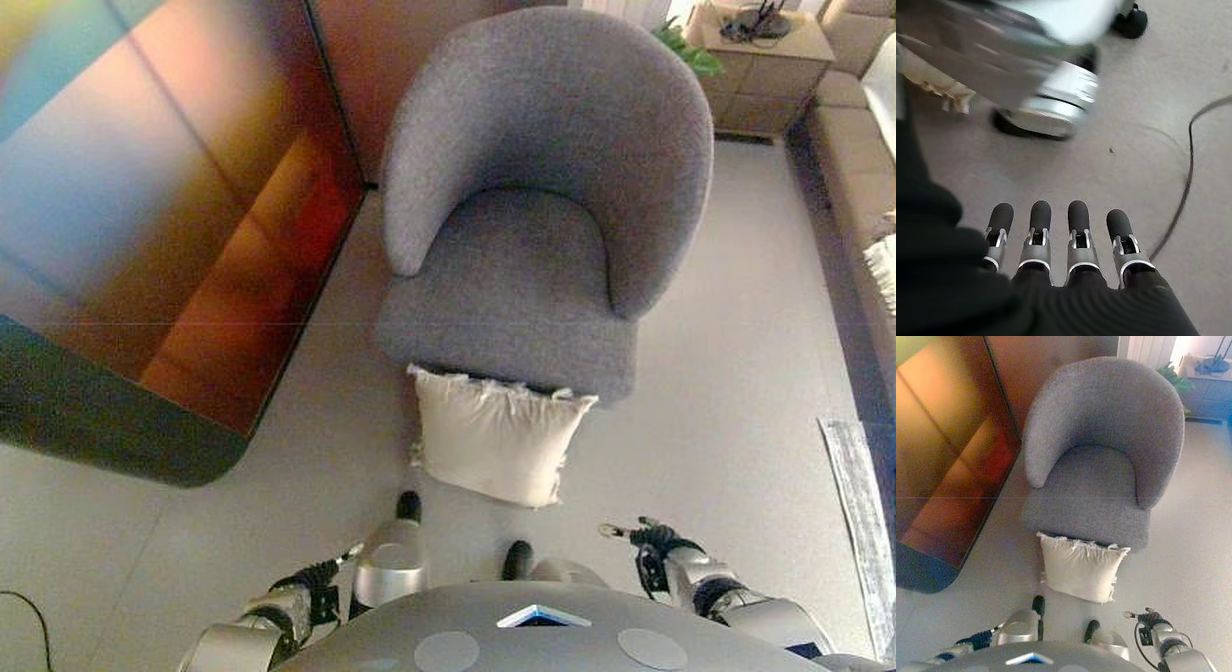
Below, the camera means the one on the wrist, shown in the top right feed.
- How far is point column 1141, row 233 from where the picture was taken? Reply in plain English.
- From where the picture was taken, point column 1141, row 233 is about 56.2 centimetres away.
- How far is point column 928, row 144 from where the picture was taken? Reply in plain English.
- From where the picture was taken, point column 928, row 144 is about 57.4 centimetres away.
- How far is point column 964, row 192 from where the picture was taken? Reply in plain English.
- From where the picture was taken, point column 964, row 192 is about 58.9 centimetres away.
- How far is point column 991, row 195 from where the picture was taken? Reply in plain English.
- From where the picture was taken, point column 991, row 195 is about 58.2 centimetres away.
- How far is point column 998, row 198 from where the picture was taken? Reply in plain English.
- From where the picture was taken, point column 998, row 198 is about 58.1 centimetres away.
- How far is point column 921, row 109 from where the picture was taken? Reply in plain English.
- From where the picture was taken, point column 921, row 109 is about 55.4 centimetres away.
